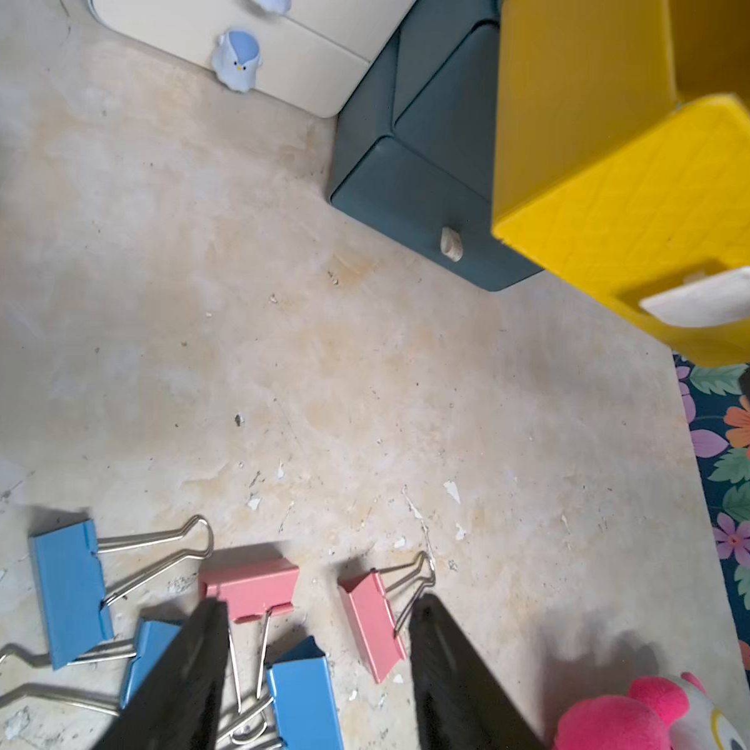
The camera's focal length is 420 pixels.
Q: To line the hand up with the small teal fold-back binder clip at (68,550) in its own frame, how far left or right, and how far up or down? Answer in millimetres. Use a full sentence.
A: The sideways and vertical offset from the gripper's axis to the small teal fold-back binder clip at (68,550) is 116 mm to the left and 61 mm down.
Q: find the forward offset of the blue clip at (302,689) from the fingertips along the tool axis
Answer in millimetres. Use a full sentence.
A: In the gripper's forward direction, the gap from the tips to the blue clip at (302,689) measures 63 mm.
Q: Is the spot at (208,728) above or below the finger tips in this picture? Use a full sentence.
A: The spot at (208,728) appears below the finger tips in the picture.
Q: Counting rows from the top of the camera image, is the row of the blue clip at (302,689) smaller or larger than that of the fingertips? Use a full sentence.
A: The row number is larger for the blue clip at (302,689).
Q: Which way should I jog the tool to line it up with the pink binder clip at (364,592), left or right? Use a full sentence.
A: To reach the pink binder clip at (364,592), the hand has to go right.
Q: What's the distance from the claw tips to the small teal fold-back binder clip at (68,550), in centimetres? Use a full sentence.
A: From the end effector fingertips to the small teal fold-back binder clip at (68,550) it is 14.9 cm.
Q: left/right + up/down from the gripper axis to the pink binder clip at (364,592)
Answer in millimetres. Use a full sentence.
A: Aligning the claw with the pink binder clip at (364,592) in the gripper frame takes 23 mm to the right and 133 mm down.
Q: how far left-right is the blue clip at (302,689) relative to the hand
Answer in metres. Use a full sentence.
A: The left/right displacement of the blue clip at (302,689) relative to the tool tip is 0.013 m to the left.
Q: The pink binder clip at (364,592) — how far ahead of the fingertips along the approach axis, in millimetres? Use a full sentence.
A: Measured along the approach axis, the fingertips are short of the pink binder clip at (364,592) by 107 mm.
